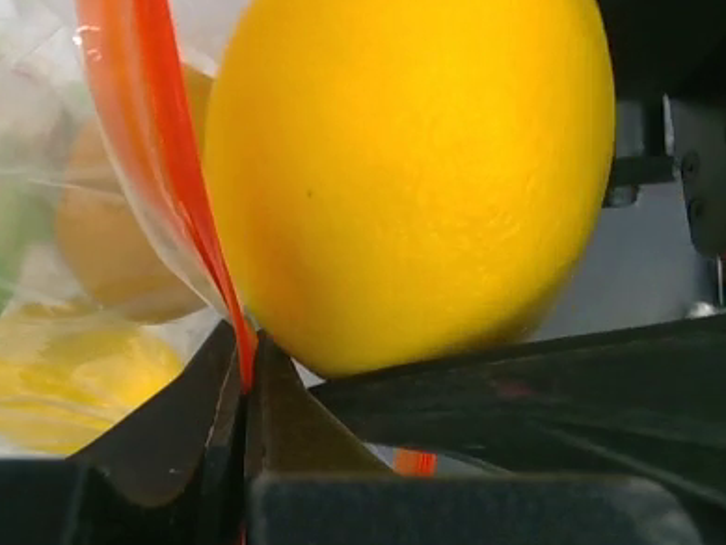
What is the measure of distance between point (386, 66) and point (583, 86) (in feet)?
0.094

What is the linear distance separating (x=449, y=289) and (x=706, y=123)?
0.276 ft

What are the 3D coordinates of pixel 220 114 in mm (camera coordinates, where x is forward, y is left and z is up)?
(107, 21, 24)

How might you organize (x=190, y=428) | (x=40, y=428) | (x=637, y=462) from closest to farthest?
(x=190, y=428) → (x=637, y=462) → (x=40, y=428)

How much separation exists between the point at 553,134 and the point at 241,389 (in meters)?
0.056

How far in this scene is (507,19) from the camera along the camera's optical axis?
0.304 ft

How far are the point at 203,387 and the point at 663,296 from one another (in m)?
0.759

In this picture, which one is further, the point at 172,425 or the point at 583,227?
the point at 583,227

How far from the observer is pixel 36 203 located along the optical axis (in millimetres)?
237

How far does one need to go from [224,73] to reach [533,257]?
52 mm

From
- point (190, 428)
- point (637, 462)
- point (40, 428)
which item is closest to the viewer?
point (190, 428)

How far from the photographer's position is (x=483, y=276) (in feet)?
0.332

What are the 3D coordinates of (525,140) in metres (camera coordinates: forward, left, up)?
(0.097, -0.021, 0.017)

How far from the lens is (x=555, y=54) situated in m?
0.097

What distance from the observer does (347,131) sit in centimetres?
9.4

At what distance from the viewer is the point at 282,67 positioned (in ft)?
0.317

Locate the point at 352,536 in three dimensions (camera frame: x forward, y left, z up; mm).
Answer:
(32, 0, -11)

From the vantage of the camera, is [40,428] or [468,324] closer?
[468,324]

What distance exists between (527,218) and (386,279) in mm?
21

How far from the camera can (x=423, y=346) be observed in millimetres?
109

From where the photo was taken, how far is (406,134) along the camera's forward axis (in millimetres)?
93

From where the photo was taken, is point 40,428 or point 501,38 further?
point 40,428

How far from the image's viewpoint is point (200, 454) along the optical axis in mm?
80
